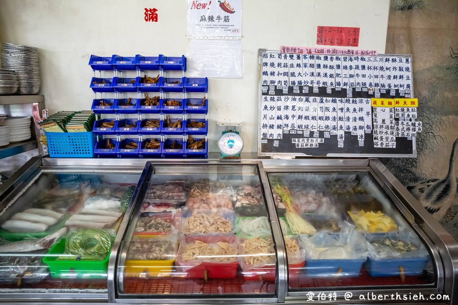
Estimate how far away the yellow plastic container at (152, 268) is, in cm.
175.7
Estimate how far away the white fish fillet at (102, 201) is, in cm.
233.0
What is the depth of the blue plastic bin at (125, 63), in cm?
270.9
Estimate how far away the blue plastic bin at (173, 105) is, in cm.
268.2
